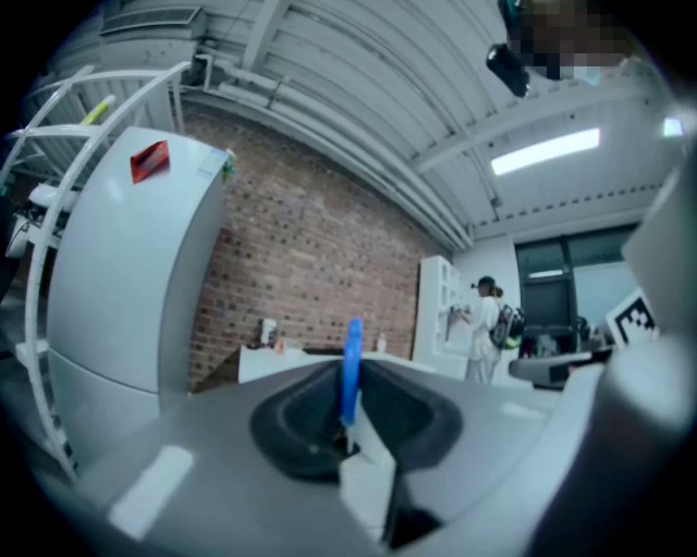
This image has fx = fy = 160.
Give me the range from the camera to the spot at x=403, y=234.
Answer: about 198 centimetres
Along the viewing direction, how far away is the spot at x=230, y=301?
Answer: about 89 centimetres
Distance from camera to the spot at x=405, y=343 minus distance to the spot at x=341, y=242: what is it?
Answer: about 39 centimetres
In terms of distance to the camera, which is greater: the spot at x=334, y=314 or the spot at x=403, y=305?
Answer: the spot at x=403, y=305
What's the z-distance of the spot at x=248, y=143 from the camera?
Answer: about 98 centimetres
